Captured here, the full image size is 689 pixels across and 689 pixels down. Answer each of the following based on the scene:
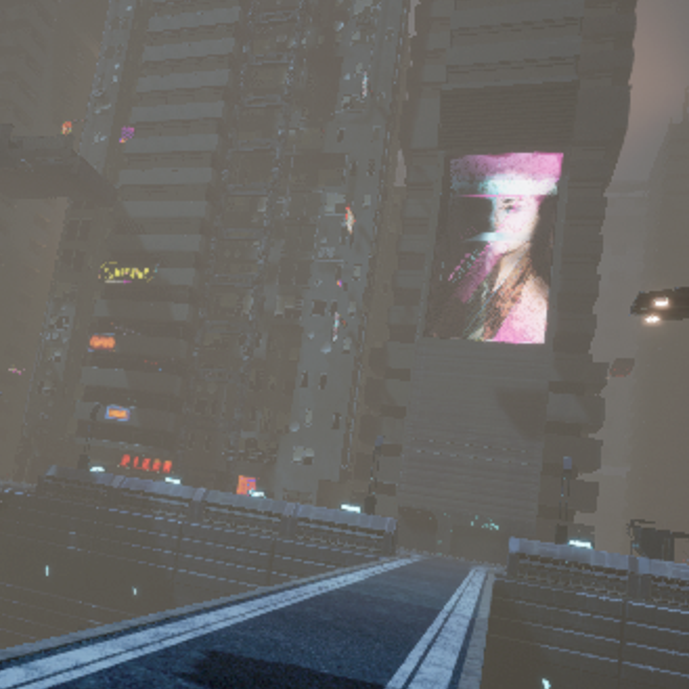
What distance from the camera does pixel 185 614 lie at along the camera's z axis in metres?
10.7

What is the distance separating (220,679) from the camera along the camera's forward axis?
7.30 meters

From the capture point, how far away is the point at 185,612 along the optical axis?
10.7 m

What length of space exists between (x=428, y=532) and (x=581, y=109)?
34.3 metres

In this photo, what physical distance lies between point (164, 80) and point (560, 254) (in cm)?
3694

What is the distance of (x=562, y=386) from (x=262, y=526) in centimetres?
2509

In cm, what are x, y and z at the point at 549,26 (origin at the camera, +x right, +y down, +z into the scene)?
(1389, -2214, 5178)

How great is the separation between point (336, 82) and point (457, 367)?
1187 inches

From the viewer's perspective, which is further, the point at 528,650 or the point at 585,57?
the point at 585,57

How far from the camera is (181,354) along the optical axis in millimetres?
53002

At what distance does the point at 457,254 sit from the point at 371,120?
19140 mm

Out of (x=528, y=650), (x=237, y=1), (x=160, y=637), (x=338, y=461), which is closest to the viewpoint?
(x=160, y=637)

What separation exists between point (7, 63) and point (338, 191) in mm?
39743

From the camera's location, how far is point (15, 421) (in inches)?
2725

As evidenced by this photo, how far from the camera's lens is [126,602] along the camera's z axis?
38747 mm

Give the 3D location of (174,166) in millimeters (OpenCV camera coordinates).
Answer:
(-15024, -15293, 58064)

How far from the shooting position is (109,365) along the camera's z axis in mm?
54432

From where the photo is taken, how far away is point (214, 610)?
1160 centimetres

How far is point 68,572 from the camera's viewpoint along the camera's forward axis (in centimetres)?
4004

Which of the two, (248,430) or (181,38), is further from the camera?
(181,38)

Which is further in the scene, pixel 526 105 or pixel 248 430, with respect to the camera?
pixel 248 430

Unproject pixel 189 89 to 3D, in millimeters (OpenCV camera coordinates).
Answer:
(-13984, -22262, 59570)

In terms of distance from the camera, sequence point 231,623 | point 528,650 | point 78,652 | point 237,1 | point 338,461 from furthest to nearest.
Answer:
point 237,1, point 338,461, point 528,650, point 231,623, point 78,652
